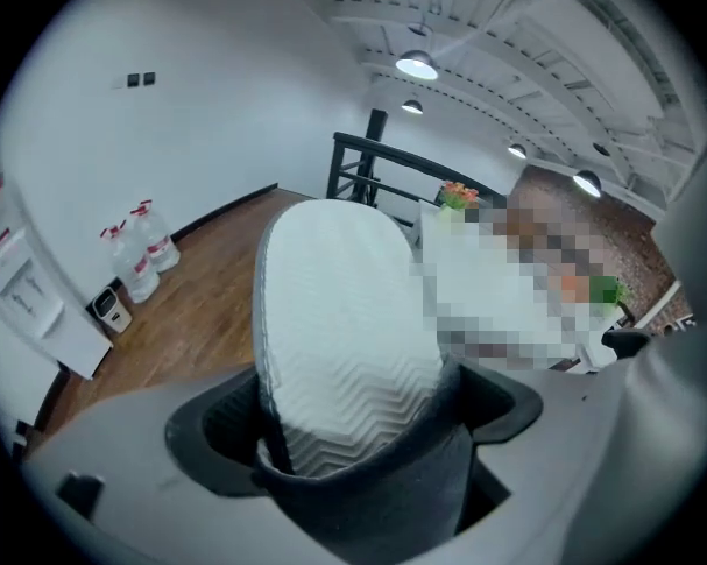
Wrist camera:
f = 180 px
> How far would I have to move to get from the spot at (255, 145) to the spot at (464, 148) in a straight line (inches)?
228.6 in
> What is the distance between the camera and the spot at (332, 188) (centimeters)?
111.2 cm
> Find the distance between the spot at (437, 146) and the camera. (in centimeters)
428.0 cm
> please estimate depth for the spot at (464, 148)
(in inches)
159.7 in
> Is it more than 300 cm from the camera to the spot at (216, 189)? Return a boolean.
False
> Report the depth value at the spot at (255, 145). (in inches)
65.9 in
